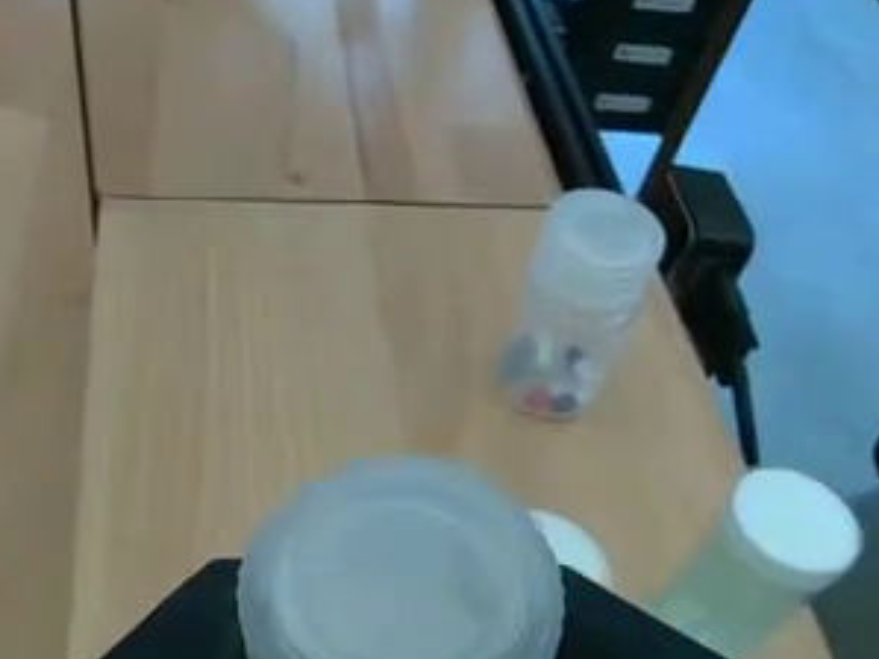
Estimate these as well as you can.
How wide is the bottle at column 604, row 236, for grasping purposes in meters? No need to be exact. Just about 0.03 meters.
Need depth of the bottle at column 604, row 236 from the camera. Report lengths in meters. No need to be exact. Somewhere near 0.25 meters.
What's the biggest dimension of the bottle at column 604, row 236 in meters? No need to be exact. 0.07 meters.
